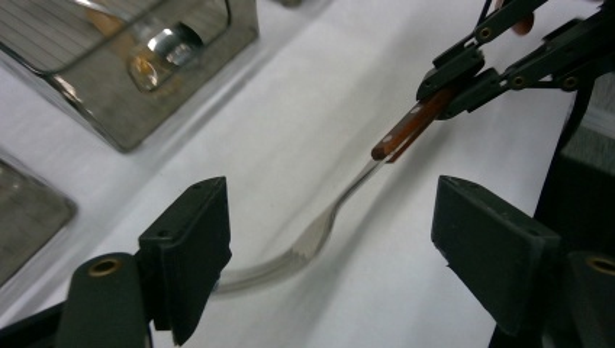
From the camera's viewpoint, the closer of the spot at [448, 296] and the spot at [300, 164] is the spot at [448, 296].
From the camera's viewpoint, the closer of the spot at [225, 229] and the spot at [116, 139] is the spot at [225, 229].
The segment joining the spot at [318, 144] and the spot at [448, 296] has a length of 4.9 inches.
Along the camera's viewing axis, the spot at [318, 144] is 8.7 inches out.
The spot at [261, 187] lies at roughly 8.1 inches from the camera.
The range from the camera to the spot at [556, 148] is 8.9 inches.
